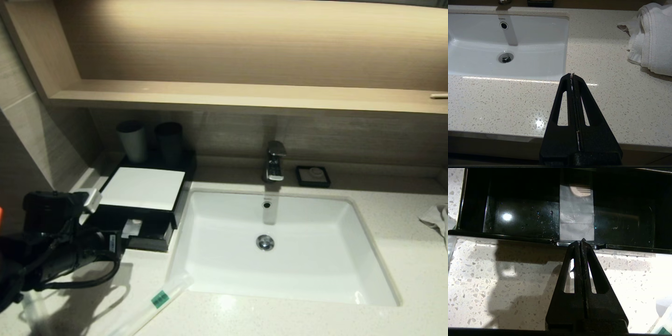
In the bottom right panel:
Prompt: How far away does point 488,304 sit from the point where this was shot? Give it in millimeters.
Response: 169 mm

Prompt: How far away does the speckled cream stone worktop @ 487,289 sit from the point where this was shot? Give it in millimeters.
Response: 171 mm

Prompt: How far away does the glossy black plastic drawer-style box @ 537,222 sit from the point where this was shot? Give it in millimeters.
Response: 170 mm

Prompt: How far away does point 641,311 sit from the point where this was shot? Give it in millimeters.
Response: 178 mm

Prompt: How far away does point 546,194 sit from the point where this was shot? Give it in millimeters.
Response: 173 mm

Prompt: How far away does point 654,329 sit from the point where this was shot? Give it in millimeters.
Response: 173 mm

